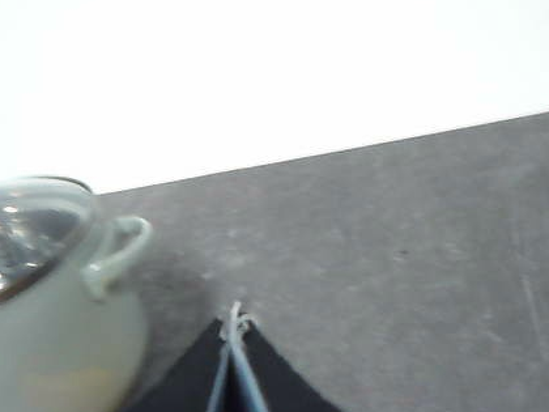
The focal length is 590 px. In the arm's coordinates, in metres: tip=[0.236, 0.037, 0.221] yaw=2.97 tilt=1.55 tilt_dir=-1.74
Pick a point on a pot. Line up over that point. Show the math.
Pot: at (5, 338)
Spot straight below the gripper: below the image
Error right in the image ~ -0.150 m
Error up in the image ~ 0.168 m
Image right, in the arm's axes = (cos(yaw), sin(yaw)) = (cos(2.97), sin(2.97)) = (-0.985, 0.171)
Image up, in the arm's axes = (-sin(yaw), cos(yaw)) = (-0.171, -0.985)
Move = error right * image right + error up * image up = -0.150 * (-0.985, 0.171) + 0.168 * (-0.171, -0.985) = (0.119, -0.191) m
Goal = tip + move = (0.236, 0.037) + (0.119, -0.191) = (0.355, -0.154) m
Length of the move = sqrt(0.119**2 + (-0.191)**2) = 0.225 m
Lined up to begin with (within 0.02 m)? 0.225 >= 0.02, so no
